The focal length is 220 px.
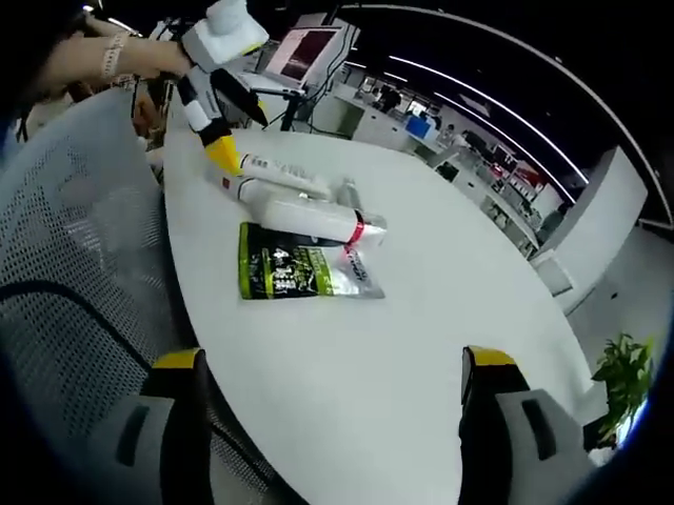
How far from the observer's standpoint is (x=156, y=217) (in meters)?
0.21

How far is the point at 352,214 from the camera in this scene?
0.29 meters

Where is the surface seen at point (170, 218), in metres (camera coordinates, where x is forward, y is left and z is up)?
(0.211, 0.197, 0.041)

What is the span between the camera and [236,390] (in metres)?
0.13

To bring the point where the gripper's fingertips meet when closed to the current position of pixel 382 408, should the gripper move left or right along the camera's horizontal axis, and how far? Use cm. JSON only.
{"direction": "right", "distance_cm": 3.2}

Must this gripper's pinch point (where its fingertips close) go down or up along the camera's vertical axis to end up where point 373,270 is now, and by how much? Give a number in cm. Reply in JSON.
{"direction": "up", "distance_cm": 3.1}

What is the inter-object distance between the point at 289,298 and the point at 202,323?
86mm

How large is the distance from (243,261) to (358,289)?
0.419ft

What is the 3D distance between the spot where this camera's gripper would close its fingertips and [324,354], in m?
0.07

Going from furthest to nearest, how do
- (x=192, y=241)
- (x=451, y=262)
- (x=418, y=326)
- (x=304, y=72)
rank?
(x=304, y=72) → (x=451, y=262) → (x=418, y=326) → (x=192, y=241)

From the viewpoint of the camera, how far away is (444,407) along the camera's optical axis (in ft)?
0.56

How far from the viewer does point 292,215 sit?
0.832 feet

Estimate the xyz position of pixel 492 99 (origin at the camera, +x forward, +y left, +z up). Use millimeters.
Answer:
(2792, -3201, 3104)

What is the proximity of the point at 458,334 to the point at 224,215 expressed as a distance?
13.71 inches

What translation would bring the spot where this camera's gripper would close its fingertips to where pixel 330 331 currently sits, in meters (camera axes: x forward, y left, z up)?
(0.071, 0.015, -0.019)

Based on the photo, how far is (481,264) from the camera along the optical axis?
17.64 inches

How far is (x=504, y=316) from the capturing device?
33.8 cm

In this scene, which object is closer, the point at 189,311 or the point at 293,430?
the point at 293,430

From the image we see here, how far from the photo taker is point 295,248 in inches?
9.89

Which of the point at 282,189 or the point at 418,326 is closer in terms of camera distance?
the point at 418,326

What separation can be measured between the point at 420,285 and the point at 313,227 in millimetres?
171

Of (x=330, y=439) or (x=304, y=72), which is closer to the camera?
(x=330, y=439)

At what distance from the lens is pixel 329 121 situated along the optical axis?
3.29 m

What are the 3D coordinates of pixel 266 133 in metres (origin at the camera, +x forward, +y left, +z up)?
(0.516, 0.181, 0.321)

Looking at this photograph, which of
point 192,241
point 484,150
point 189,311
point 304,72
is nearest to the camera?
point 189,311

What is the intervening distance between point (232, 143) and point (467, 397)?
0.26 m

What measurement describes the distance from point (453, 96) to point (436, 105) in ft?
1.73
